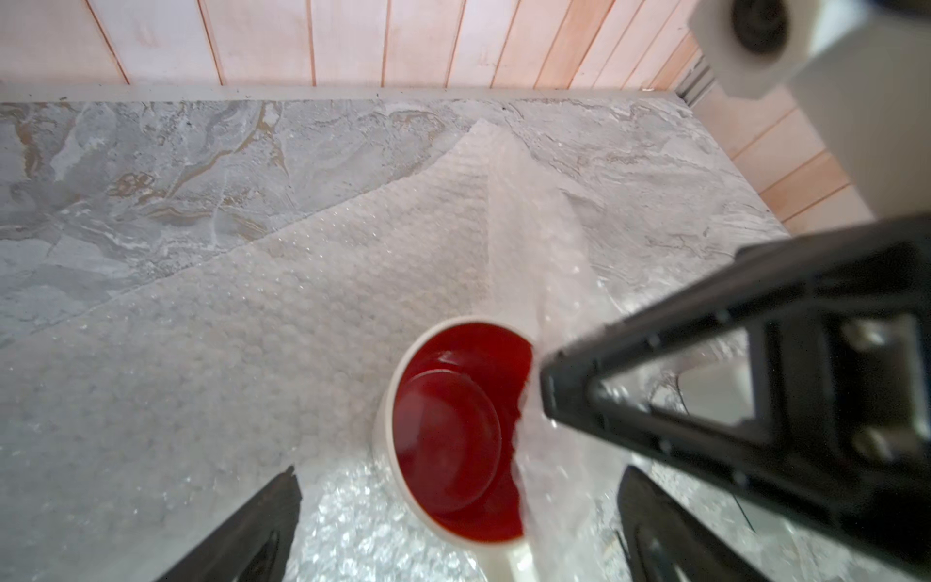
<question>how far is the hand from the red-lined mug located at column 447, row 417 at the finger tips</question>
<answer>11.5 centimeters.</answer>
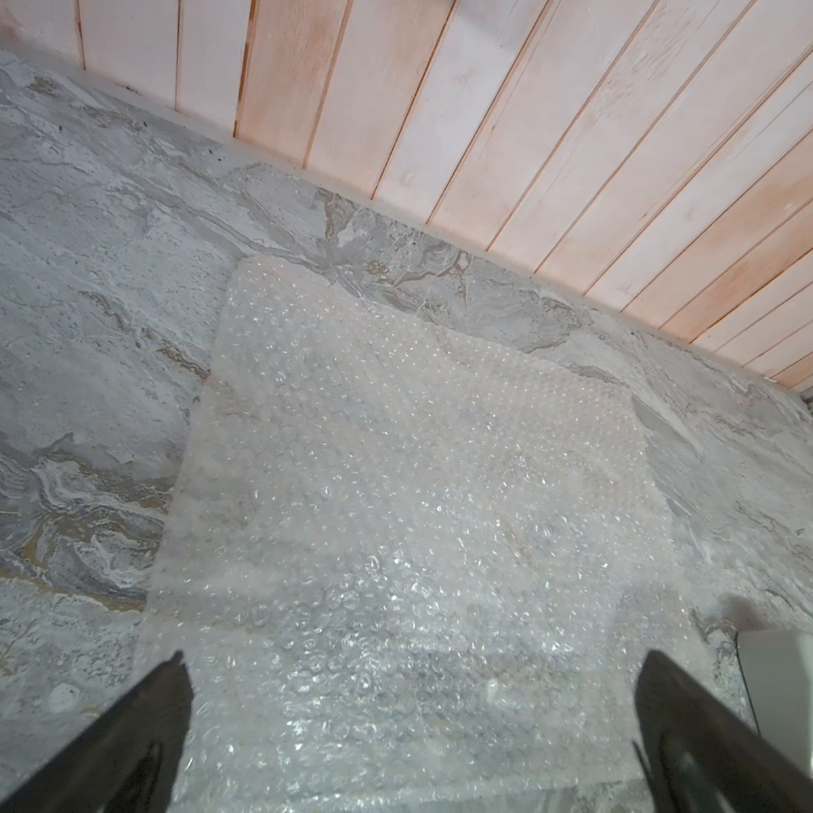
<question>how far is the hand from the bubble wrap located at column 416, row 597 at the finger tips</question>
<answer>18.3 centimeters.</answer>
